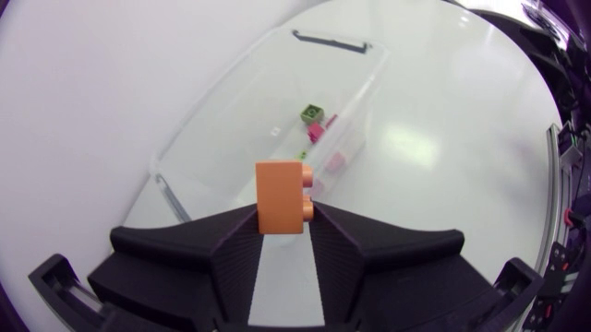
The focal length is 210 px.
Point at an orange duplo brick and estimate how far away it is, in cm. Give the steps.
Position in the image: (281, 195)
Endpoints: (283, 161), (285, 234)
Span in the image = sqrt((285 - 283)^2 + (234 - 161)^2) = 73 px
True span: about 3.3 cm
Depth = focal length * true span / span in the image = 210 * 3.3 / 73 = 9.5 cm
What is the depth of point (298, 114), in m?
0.40
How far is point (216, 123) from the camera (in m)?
0.28
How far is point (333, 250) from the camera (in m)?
0.06
